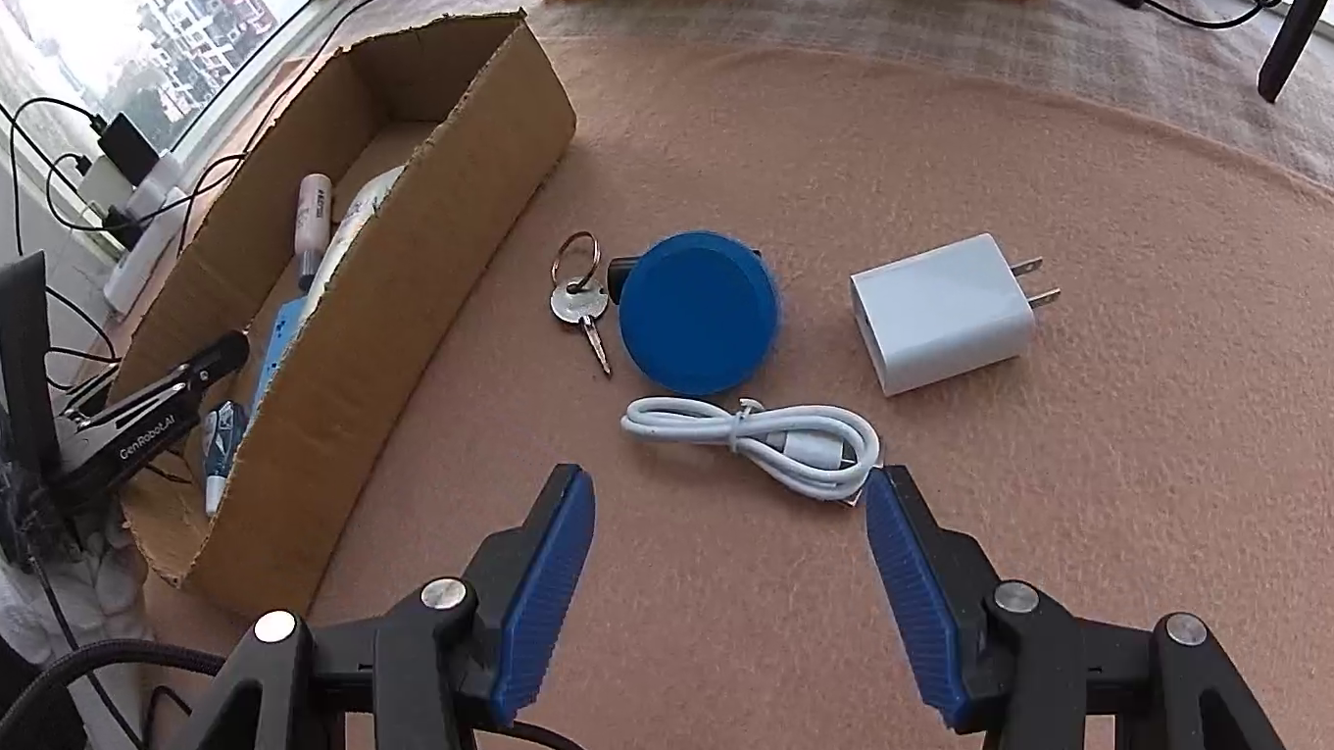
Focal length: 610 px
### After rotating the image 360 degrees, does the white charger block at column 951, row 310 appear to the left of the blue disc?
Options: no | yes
no

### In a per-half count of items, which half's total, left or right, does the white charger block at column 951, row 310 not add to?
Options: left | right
left

